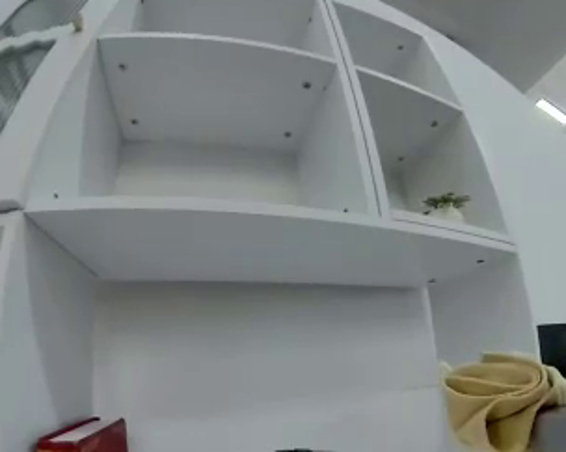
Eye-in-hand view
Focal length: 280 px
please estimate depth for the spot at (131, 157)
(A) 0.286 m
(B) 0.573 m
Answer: (B) 0.573 m
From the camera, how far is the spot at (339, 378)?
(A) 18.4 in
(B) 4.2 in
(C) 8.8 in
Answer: (A) 18.4 in
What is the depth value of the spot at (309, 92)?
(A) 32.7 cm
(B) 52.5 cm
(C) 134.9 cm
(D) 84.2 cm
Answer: (B) 52.5 cm
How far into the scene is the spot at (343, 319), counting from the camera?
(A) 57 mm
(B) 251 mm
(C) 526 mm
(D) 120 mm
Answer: (C) 526 mm
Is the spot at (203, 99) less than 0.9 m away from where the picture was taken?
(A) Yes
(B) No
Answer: (A) Yes
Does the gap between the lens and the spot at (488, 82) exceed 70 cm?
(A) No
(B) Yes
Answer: (B) Yes
